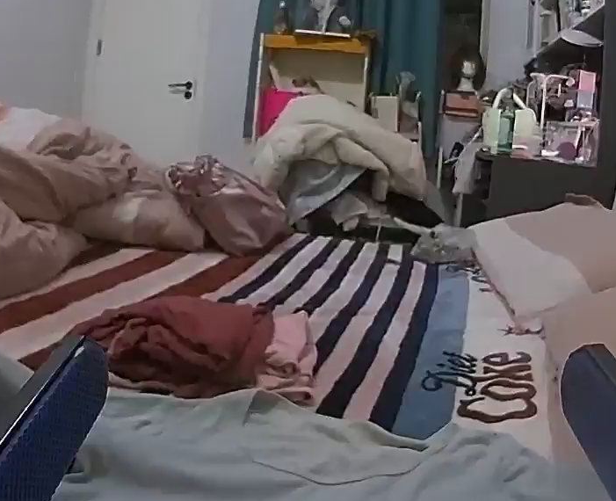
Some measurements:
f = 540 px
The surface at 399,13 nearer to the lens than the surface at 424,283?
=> No
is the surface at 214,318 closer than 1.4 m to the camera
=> Yes
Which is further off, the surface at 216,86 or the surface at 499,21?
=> surface at 216,86
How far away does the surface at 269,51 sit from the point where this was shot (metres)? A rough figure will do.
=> 3.0
